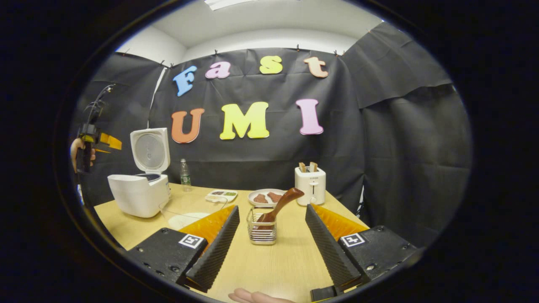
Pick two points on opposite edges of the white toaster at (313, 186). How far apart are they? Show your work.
Physical size ~ 13.2 cm
Opposite edges: (294, 186), (325, 186)
Size in the image = 325 - 294 = 31 px
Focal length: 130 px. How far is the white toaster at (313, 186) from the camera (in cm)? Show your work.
Distance from the camera = focal length * physical size / size in the image = 130 * 13.2 / 31 = 55.4 cm
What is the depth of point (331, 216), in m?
0.105
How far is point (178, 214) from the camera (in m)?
0.389
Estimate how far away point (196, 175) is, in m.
0.906
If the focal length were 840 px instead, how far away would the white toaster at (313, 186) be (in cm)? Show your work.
Distance from the camera = focal length * physical size / size in the image = 840 * 13.2 / 31 = 357.7 cm
